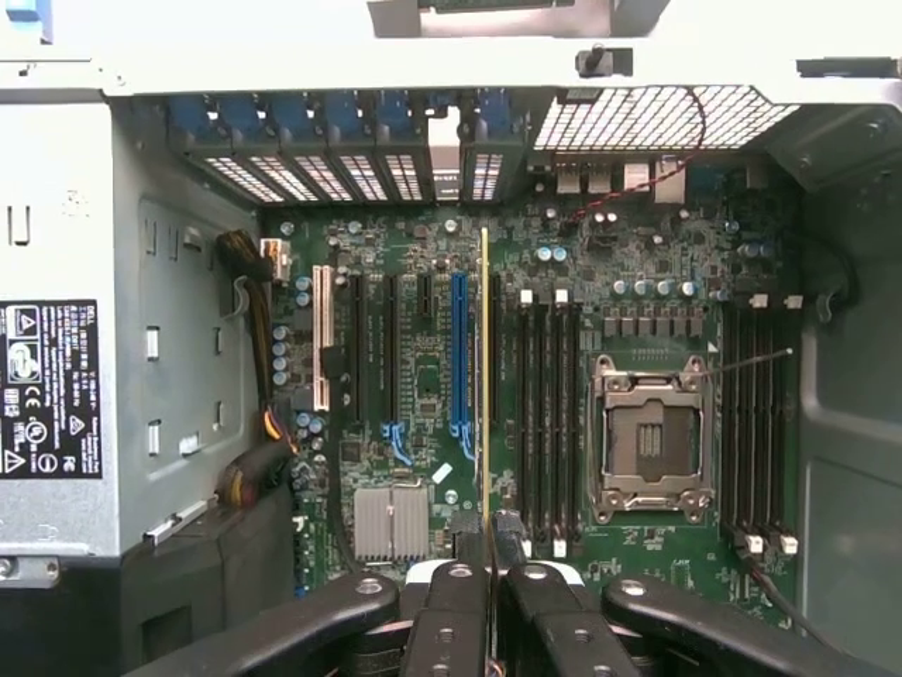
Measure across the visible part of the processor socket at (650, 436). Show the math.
Physical size ≈ 8.3 cm
Edge pixels: (650, 373), (650, 509)
Size in pixels = 509 - 373 = 136 px
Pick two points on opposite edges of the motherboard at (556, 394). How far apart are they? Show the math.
Physical size ≈ 31.6 cm
Edge pixels: (281, 394), (795, 394)
Size in pixels = 795 - 281 = 514 px
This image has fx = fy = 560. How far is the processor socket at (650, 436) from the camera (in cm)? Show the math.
Depth = focal length × physical size / size in pixels = 560 × 8.3 / 136 = 34.2 cm
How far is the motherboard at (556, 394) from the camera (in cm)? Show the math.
Depth = focal length × physical size / size in pixels = 560 × 31.6 / 514 = 34.4 cm
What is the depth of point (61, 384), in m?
0.197
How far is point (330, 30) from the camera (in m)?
0.353
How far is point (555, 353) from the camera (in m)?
0.336
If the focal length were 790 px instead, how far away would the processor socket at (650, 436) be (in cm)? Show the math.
Depth = focal length × physical size / size in pixels = 790 × 8.3 / 136 = 48.2 cm
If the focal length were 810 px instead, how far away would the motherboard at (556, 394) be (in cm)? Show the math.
Depth = focal length × physical size / size in pixels = 810 × 31.6 / 514 = 49.8 cm
